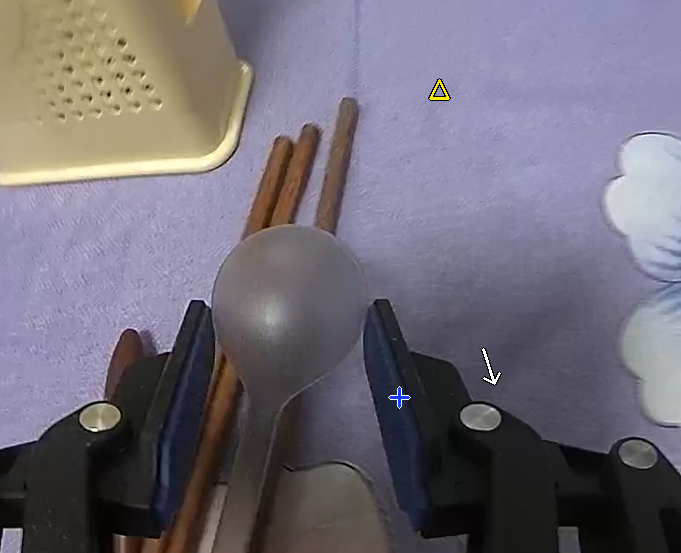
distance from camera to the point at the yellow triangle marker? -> It's roughly 19.9 cm from the lens.
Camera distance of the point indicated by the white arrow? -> It's roughly 14.8 cm from the lens.
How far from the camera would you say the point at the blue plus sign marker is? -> Close to 9.2 cm.
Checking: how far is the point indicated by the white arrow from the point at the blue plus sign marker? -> About 6.6 cm.
